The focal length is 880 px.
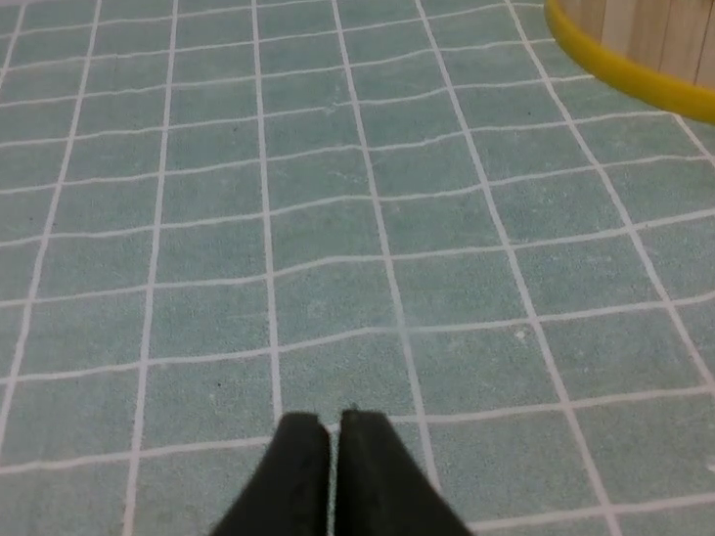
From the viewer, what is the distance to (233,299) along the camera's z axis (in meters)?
0.33

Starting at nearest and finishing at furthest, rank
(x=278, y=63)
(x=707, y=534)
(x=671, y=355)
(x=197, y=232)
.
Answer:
(x=707, y=534)
(x=671, y=355)
(x=197, y=232)
(x=278, y=63)

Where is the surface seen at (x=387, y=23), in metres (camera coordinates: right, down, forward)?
(0.017, -0.136, 0.492)

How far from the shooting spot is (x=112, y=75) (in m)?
0.46

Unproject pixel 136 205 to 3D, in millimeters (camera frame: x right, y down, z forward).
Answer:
(-95, -27, 374)

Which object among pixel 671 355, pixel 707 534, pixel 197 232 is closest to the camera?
pixel 707 534

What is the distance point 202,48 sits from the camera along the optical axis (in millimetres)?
478

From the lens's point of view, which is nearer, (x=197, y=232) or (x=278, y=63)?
(x=197, y=232)

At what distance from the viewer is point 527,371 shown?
0.30m

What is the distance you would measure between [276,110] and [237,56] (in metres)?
0.06

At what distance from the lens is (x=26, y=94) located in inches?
17.60

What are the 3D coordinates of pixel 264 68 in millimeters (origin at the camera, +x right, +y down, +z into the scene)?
(-49, -104, 459)

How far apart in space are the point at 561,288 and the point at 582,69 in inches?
6.39

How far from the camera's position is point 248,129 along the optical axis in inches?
16.38

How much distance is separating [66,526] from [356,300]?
127 millimetres

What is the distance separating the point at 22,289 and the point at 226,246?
80 mm

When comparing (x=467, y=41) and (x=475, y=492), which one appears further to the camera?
(x=467, y=41)

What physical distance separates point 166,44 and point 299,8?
0.08 meters

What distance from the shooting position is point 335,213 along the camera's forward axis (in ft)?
1.20

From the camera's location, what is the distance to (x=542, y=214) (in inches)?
14.19

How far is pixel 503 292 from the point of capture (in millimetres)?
327

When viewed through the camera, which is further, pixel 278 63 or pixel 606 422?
pixel 278 63

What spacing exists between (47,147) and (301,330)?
0.580 ft
